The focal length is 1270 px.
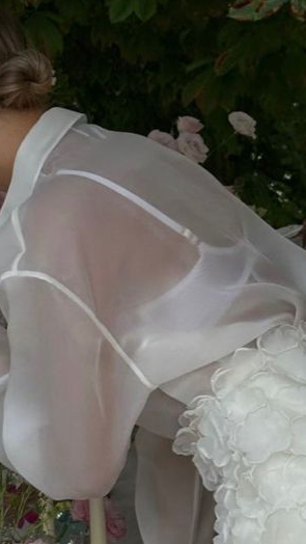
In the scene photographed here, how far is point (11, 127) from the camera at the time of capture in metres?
1.61

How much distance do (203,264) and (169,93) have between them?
1903 millimetres

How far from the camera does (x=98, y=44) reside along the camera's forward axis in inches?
130

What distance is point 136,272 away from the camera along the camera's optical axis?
4.84 feet

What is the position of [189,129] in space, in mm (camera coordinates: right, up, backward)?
(69, 270, -2407)

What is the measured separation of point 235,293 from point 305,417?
19 cm

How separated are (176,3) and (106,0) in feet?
0.67

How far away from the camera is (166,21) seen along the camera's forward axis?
3.10 m

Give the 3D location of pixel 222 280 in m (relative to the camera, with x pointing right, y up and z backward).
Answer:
(0.08, -0.01, -1.52)

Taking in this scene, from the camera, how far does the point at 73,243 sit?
1.43m

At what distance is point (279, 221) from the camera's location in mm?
3503

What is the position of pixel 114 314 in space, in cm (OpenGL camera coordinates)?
(-4, -5, -145)

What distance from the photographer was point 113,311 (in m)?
1.45

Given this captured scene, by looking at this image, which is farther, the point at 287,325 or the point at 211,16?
the point at 211,16

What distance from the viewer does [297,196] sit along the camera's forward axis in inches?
151

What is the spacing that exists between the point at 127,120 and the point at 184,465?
6.00 feet

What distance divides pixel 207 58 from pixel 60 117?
1460mm

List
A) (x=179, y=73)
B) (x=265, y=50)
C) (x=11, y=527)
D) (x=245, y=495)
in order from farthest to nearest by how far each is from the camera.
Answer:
1. (x=179, y=73)
2. (x=265, y=50)
3. (x=11, y=527)
4. (x=245, y=495)

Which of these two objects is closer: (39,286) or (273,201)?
(39,286)

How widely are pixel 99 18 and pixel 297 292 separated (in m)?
1.69

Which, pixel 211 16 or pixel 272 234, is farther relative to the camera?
pixel 211 16

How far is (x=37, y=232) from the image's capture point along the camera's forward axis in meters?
1.44

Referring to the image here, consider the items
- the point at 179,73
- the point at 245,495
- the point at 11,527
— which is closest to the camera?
the point at 245,495
